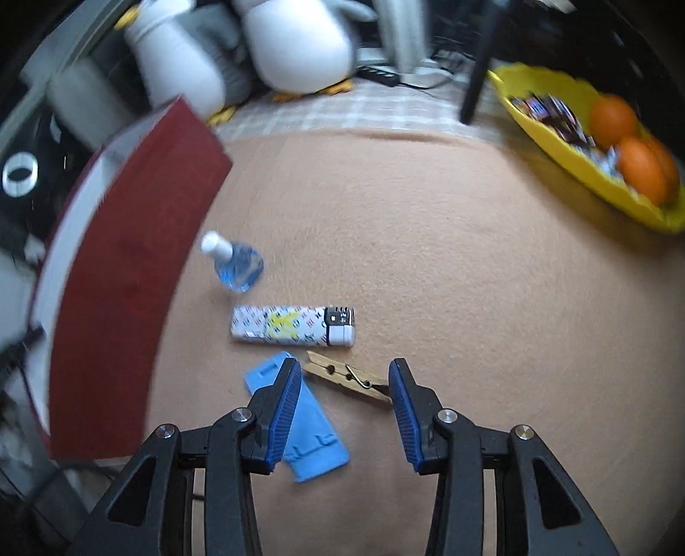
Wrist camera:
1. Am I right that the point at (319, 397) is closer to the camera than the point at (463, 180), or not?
yes
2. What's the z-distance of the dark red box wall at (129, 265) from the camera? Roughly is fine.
approx. 15 cm
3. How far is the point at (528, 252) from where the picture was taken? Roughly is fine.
approx. 15 cm
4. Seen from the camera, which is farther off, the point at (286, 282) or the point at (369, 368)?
the point at (286, 282)
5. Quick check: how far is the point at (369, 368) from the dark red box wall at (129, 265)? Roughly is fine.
approx. 19 cm
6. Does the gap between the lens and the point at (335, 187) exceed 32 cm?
no
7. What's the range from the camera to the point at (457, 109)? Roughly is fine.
approx. 20 cm
